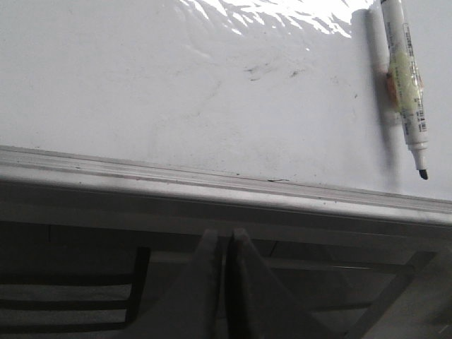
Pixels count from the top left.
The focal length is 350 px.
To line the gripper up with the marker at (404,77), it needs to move 12 cm to the right.
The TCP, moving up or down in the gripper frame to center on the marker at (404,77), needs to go 4 cm up.
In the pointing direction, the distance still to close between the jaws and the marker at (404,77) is 14 cm.
